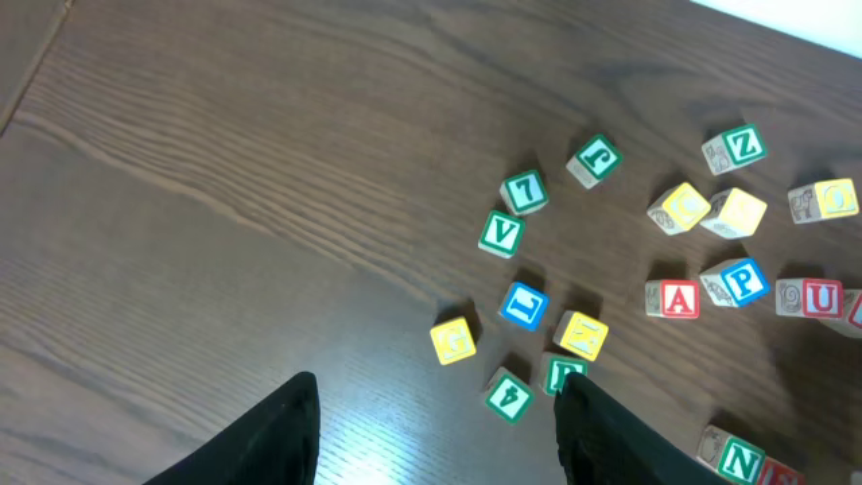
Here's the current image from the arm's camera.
Always grabbing the leftmost remaining item in view, which of the yellow cube at (582, 332) or the yellow-faced cube at (450, 334) gets picked second? Answer: the yellow cube
A tight bounding box around the yellow cube at (582, 332) must grow to also include the yellow-faced cube at (450, 334). Which side edge has to be pushed outward, the right or left one? Answer: left
